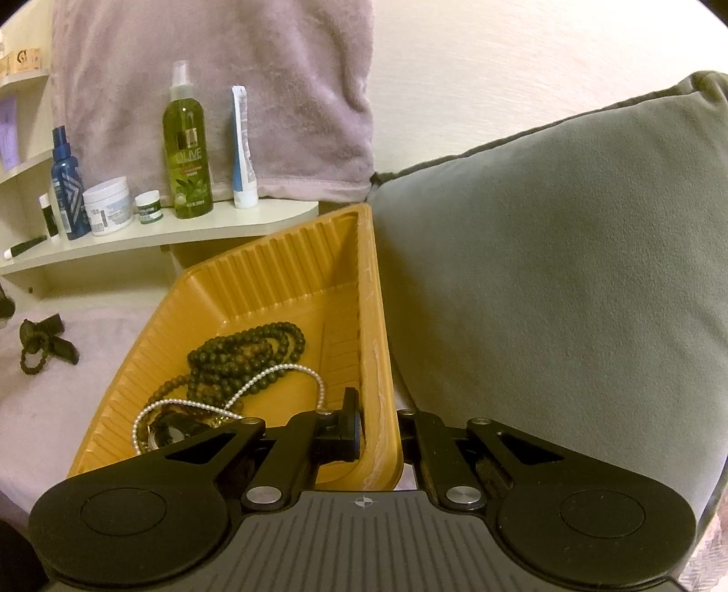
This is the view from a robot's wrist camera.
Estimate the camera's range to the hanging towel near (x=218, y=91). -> 28.8 cm
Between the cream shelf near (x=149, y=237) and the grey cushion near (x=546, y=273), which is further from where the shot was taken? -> the cream shelf
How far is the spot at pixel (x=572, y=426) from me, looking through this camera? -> 14.4 cm
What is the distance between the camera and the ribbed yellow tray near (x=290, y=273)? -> 32.3 cm
